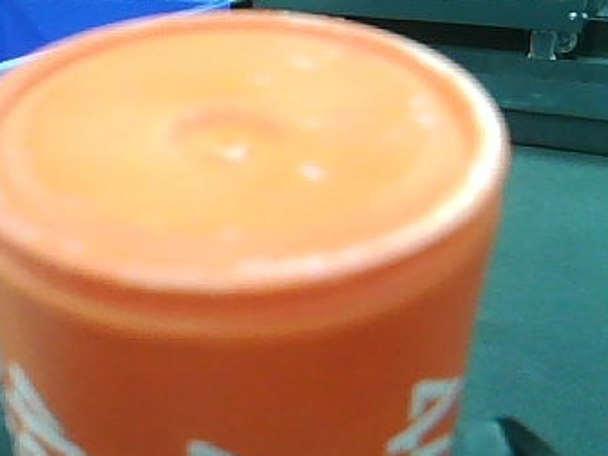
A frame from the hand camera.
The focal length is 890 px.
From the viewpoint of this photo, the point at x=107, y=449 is 77mm away.
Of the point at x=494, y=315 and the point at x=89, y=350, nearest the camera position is the point at x=89, y=350.
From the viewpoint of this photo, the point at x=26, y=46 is 1113mm away.
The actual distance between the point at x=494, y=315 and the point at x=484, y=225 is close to 652mm.
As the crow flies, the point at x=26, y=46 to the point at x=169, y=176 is 1115mm.
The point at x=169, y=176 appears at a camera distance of 76mm.
